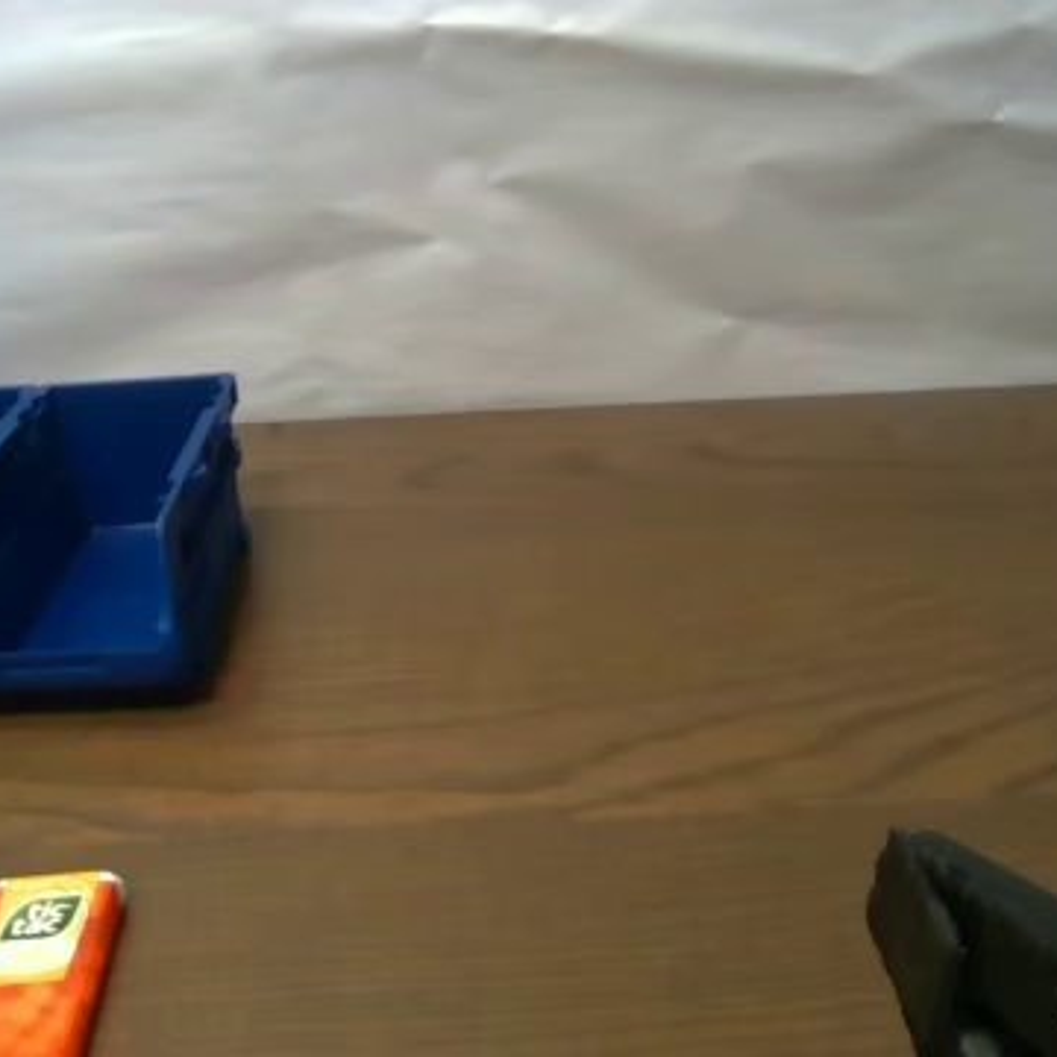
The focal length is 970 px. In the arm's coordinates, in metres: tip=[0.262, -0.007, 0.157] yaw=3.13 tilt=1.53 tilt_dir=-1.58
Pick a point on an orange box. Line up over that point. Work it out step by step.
Orange box: pixel (42, 946)
Going straight down, the gripper lands: below the picture
Gap right in the picture ≈ -0.119 m
Gap up in the picture ≈ 0.098 m
Picture right, in the arm's axes = (cos(yaw), sin(yaw)) = (cos(3.13), sin(3.13)) = (-1.000, 0.012)
Picture up, in the arm's axes = (-sin(yaw), cos(yaw)) = (-0.012, -1.000)
Move = gap right × picture right + gap up × picture up = -0.119 × (-1.000, 0.012) + 0.098 × (-0.012, -1.000) = (0.118, -0.099) m
New position = tip + move = (0.262, -0.007) + (0.118, -0.099) = (0.380, -0.106) m
Distance to move = √(0.118² + (-0.099)²) = 0.154 m
Lined up before the move (within 0.02 m)? 0.154 ≥ 0.02, so no
